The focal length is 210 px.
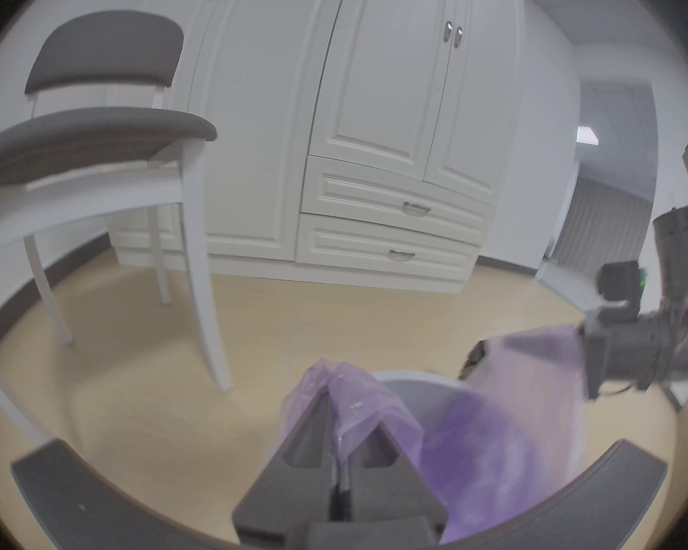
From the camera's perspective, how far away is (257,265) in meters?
0.731

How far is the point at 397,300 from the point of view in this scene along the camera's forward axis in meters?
0.797

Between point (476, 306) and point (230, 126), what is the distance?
47.58 inches

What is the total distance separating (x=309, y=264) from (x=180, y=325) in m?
0.471

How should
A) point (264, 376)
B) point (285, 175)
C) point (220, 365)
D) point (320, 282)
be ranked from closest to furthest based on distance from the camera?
point (220, 365) < point (264, 376) < point (285, 175) < point (320, 282)

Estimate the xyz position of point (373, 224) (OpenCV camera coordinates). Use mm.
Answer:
(104, -177, 714)

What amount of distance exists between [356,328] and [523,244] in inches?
78.19

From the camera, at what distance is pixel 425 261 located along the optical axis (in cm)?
82.3

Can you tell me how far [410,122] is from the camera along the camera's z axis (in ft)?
1.863

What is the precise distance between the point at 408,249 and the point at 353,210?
269mm

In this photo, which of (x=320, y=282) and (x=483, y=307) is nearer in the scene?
(x=320, y=282)

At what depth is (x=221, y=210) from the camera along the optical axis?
600mm

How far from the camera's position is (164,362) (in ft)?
1.106

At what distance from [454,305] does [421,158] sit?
619 mm

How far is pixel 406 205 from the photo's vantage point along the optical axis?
2.261ft

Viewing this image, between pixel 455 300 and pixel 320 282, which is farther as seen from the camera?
pixel 455 300

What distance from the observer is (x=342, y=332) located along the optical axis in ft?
1.876

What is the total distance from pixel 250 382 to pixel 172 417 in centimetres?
17.1

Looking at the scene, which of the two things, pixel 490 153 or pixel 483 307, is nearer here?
pixel 490 153

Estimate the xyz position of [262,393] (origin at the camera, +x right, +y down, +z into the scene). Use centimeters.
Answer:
(-16.1, 23.4, 35.2)

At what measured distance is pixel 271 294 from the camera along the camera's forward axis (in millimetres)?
676

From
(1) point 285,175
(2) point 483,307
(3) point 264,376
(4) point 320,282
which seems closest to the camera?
(3) point 264,376

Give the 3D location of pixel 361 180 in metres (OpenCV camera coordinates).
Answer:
(0.058, -0.306, 0.631)
